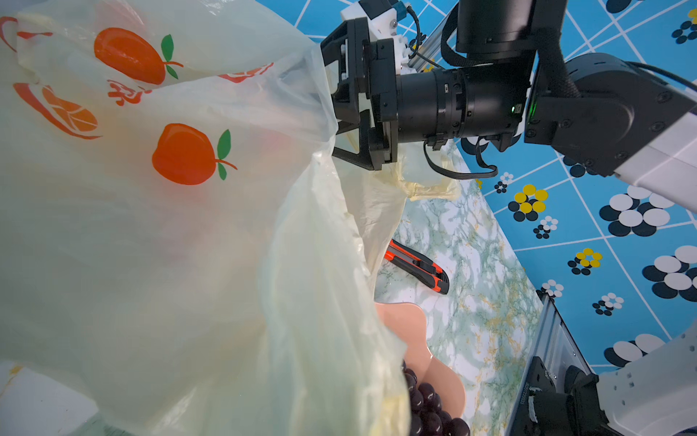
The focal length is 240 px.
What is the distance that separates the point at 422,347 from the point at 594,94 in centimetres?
27.5

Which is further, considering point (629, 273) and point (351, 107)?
point (629, 273)

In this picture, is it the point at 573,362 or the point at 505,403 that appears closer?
the point at 505,403

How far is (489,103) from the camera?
0.194 metres

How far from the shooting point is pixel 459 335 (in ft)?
1.342

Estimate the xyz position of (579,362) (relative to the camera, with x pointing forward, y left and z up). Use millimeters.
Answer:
(614, -541, -380)

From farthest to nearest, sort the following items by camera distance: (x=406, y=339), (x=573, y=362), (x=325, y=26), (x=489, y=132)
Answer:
1. (x=573, y=362)
2. (x=325, y=26)
3. (x=406, y=339)
4. (x=489, y=132)

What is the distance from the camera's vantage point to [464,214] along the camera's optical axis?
0.571 m

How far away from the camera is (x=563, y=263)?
2.071ft

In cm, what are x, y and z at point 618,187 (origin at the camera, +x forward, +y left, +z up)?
(53.3, -55.6, 2.8)

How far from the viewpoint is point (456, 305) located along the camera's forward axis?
435mm

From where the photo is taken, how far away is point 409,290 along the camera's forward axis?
38.3 cm

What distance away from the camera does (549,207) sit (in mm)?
627

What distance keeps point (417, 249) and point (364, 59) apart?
12.59 inches

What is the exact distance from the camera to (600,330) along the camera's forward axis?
0.613 meters

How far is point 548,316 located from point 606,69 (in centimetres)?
67.2

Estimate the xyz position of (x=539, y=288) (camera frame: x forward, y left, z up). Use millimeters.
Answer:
(681, -488, -226)

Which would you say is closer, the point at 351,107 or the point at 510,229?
the point at 351,107

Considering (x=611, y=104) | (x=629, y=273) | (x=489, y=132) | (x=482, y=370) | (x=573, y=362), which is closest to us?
(x=611, y=104)

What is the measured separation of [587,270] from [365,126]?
27.85 inches

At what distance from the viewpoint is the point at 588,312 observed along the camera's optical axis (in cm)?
62.2

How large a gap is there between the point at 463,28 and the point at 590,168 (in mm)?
135

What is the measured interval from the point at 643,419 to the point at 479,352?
7.45 inches
